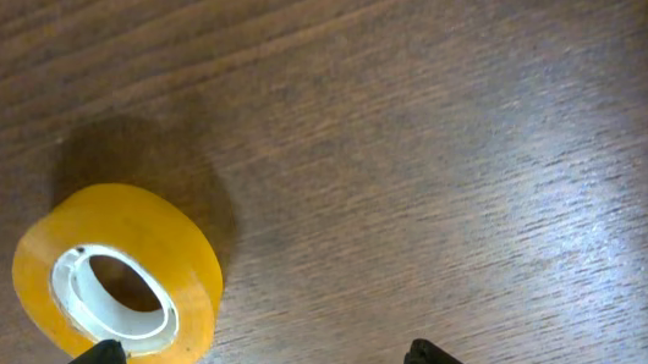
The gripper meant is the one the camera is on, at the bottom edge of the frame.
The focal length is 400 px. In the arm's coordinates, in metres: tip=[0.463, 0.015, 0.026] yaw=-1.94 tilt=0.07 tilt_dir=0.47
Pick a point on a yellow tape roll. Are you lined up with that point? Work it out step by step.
Yellow tape roll: pixel (116, 279)
Going straight down, the gripper lands at: (272, 282)
Gap right in the image ≈ -0.050 m
Gap up in the image ≈ 0.000 m
Image right, in the arm's axes = (cos(yaw), sin(yaw)) = (cos(-1.94), sin(-1.94)) = (-0.361, -0.933)
Image up, in the arm's axes = (-sin(yaw), cos(yaw)) = (0.933, -0.361)
Move = gap right × image right + gap up × image up = -0.050 × (-0.361, -0.933) + 0.000 × (0.933, -0.361) = (0.018, 0.047) m
New position = tip + move = (0.463, 0.015) + (0.018, 0.047) = (0.481, 0.062) m
Distance to move = √(0.018² + 0.047²) = 0.050 m
Lined up (within 0.02 m)? 0.050 ≥ 0.02, so no
